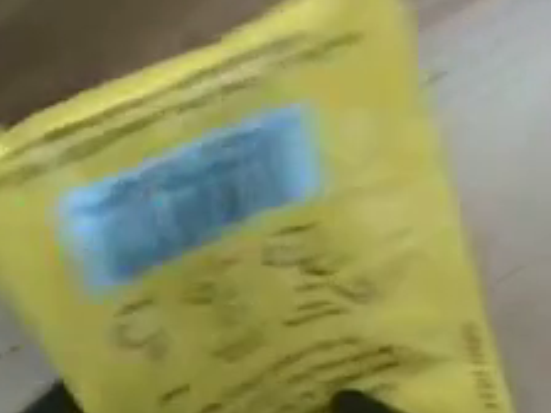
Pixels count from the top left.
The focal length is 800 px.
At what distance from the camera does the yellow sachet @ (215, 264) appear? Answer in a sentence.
The camera is separated from the yellow sachet @ (215, 264) by 82 mm.
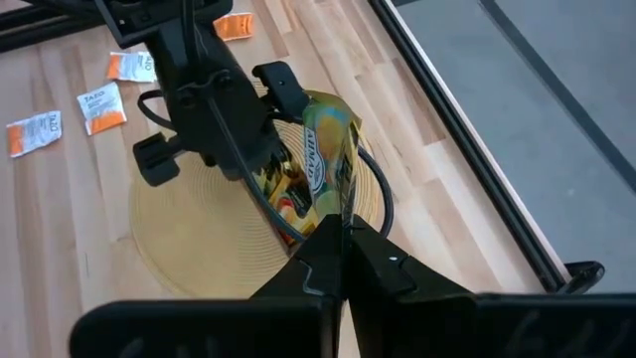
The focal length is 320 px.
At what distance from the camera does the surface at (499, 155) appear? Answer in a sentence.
The camera is separated from the surface at (499, 155) by 1426 mm.
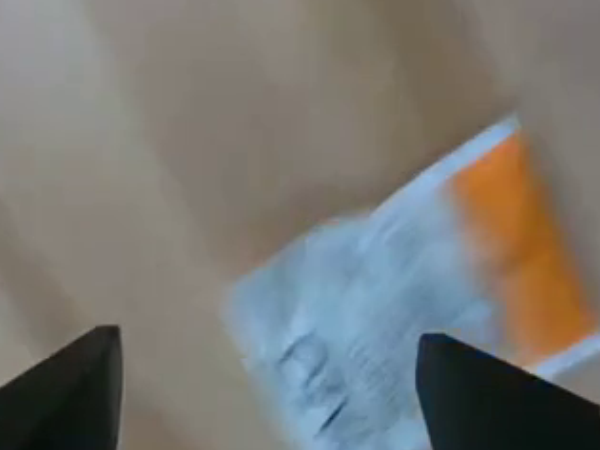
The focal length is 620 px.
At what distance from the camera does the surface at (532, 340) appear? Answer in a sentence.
The camera is separated from the surface at (532, 340) by 167 mm.
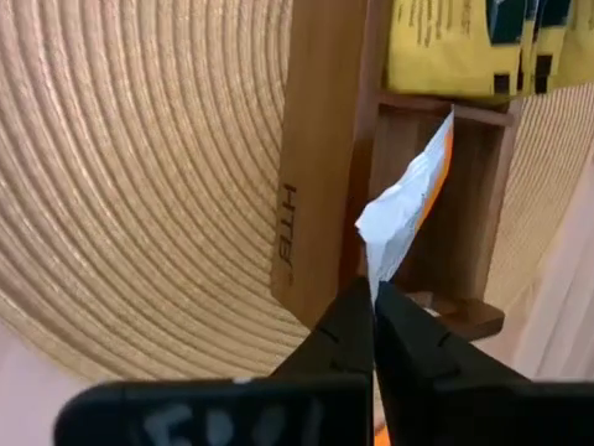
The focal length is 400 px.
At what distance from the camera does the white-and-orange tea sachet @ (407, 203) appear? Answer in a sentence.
The camera is separated from the white-and-orange tea sachet @ (407, 203) by 103 mm.
